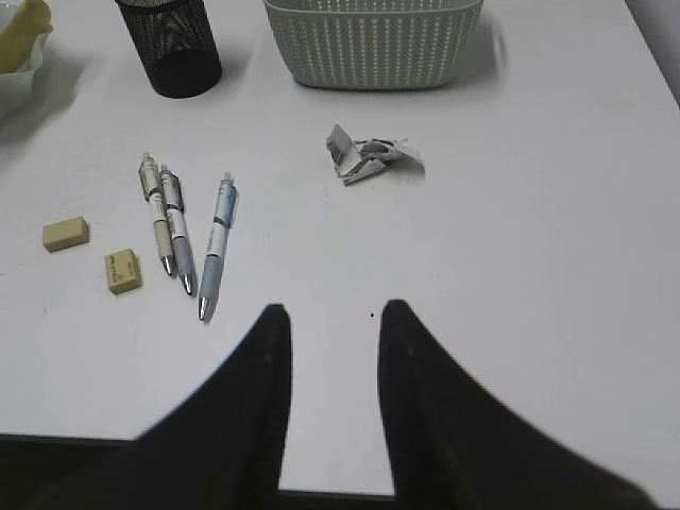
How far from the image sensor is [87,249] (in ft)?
1.365

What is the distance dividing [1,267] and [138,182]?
4.84 inches

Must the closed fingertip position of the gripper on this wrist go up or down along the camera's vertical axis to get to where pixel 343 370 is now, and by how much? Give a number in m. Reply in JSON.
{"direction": "down", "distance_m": 0.062}

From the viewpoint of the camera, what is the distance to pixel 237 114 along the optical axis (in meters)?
0.505

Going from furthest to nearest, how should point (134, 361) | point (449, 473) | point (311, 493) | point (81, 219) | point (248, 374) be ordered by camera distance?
point (81, 219) → point (134, 361) → point (311, 493) → point (248, 374) → point (449, 473)

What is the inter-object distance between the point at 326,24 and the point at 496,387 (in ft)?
1.067

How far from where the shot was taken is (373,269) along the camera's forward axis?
38.5cm

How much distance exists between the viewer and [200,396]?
80mm

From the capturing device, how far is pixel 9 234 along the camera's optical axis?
432 millimetres

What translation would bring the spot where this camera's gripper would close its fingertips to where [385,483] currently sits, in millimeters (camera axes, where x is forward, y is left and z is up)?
(177, -25, -116)

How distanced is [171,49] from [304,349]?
1.034 feet

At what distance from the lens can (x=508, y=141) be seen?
455 mm

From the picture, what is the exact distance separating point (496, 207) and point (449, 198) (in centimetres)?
3.7

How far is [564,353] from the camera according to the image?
0.336 m

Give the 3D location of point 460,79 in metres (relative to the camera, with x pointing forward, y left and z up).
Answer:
(0.513, -0.116, 0.153)

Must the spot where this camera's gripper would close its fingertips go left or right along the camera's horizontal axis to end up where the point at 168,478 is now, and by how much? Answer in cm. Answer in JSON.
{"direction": "left", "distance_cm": 1.8}

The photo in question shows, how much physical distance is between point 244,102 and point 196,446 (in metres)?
0.481

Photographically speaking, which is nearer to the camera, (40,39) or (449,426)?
(449,426)

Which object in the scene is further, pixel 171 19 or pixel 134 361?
pixel 171 19

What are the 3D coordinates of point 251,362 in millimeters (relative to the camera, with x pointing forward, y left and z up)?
(90, 16, -22)

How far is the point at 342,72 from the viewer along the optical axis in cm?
49.6

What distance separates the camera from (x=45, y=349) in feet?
1.203

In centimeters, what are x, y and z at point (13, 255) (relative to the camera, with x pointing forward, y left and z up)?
(41.8, 26.2, -1.6)

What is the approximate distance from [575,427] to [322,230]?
21.8 centimetres

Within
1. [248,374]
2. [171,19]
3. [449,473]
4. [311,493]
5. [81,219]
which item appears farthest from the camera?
[171,19]

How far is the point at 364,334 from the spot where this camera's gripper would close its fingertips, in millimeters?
237

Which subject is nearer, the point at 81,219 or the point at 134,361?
the point at 134,361
